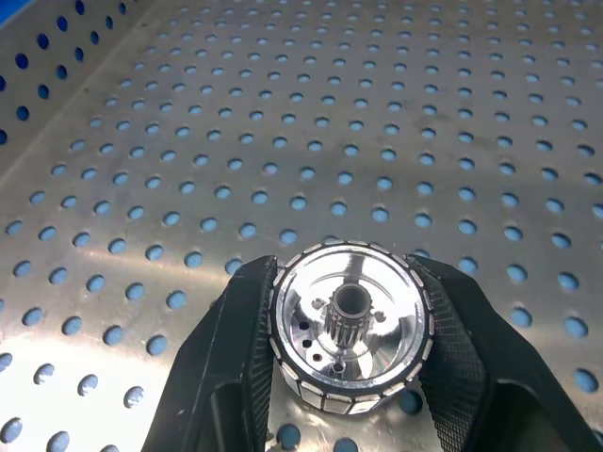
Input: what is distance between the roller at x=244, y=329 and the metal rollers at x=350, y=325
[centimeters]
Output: 2.5 cm
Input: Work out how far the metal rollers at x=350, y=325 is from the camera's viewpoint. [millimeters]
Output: 82 mm
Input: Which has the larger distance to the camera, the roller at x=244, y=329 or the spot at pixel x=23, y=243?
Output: the spot at pixel x=23, y=243
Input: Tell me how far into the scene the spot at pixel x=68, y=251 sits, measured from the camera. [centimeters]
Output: 14.6 cm
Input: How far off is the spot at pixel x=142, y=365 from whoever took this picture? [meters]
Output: 0.119 m
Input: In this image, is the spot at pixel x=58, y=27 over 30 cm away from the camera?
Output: no
